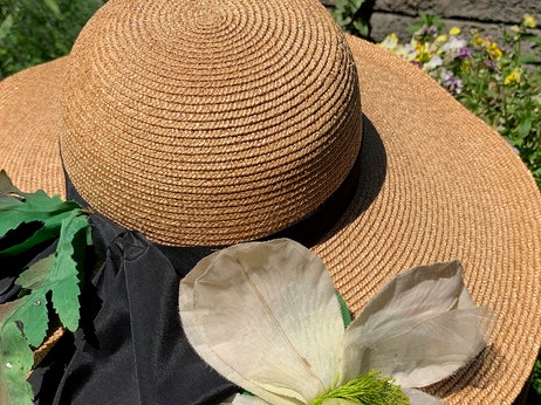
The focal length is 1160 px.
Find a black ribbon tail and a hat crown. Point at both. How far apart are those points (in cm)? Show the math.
Black ribbon tail: pixel (129, 362), depth ≈ 65.1 cm
Hat crown: pixel (209, 107), depth ≈ 62.5 cm
Difference in the image plane ≈ 14.7 cm
Depth difference = 65.1 - 62.5 = 2.6 cm
Distance = √(difference in the image plane² + depth difference²) = √(14.7² + 2.6²) = 14.9 cm
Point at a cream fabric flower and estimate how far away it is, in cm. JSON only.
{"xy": [290, 376], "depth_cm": 60.8}
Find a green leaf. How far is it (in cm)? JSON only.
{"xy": [35, 280], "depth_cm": 65.5}
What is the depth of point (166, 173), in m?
0.635
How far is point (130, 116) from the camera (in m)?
0.635
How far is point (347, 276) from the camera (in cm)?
68.5
